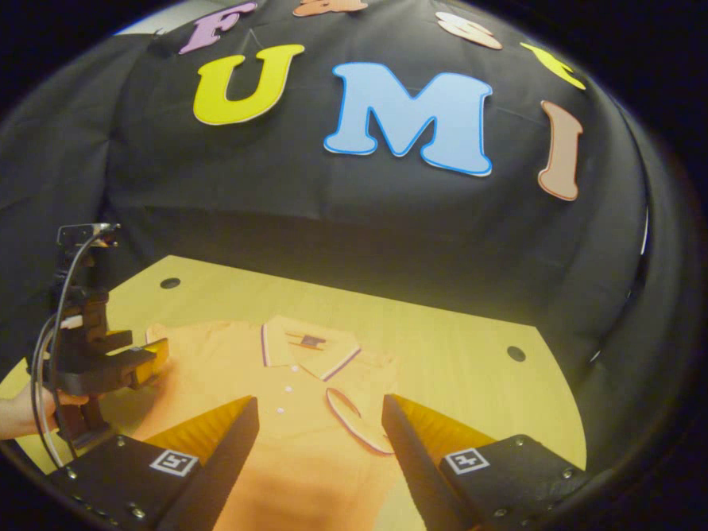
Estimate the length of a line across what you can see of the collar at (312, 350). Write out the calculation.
True span ≈ 15.7 cm
Endpoints: (260, 338), (350, 360)
Span in pixels = sqrt((350 - 260)^2 + (360 - 338)^2) = 93 px
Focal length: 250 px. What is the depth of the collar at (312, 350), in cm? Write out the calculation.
Distance from the camera = focal length * true span / span in pixels = 250 * 15.7 / 93 = 42.2 cm
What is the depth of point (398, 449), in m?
0.105
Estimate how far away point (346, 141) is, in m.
0.440
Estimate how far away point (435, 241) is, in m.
0.500
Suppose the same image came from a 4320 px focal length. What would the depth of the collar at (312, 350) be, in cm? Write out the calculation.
Distance from the camera = focal length * true span / span in pixels = 4320 * 15.7 / 93 = 729.3 cm
